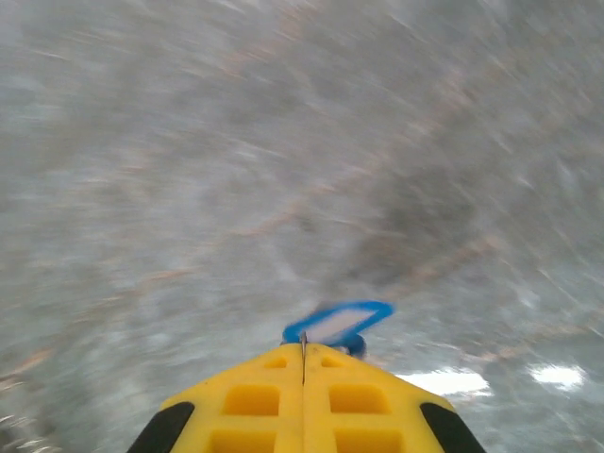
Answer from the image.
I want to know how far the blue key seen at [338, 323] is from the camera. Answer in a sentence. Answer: Seen from the camera, the blue key seen at [338, 323] lies at a depth of 153 mm.
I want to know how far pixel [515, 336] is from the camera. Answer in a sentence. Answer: Seen from the camera, pixel [515, 336] lies at a depth of 133 mm.
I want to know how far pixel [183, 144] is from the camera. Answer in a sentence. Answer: Seen from the camera, pixel [183, 144] lies at a depth of 170 mm.
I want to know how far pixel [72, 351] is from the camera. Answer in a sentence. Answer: Seen from the camera, pixel [72, 351] lies at a depth of 203 mm.
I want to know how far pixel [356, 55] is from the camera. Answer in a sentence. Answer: Seen from the camera, pixel [356, 55] lies at a depth of 142 mm.
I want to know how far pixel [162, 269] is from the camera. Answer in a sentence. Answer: Seen from the camera, pixel [162, 269] lies at a depth of 179 mm.
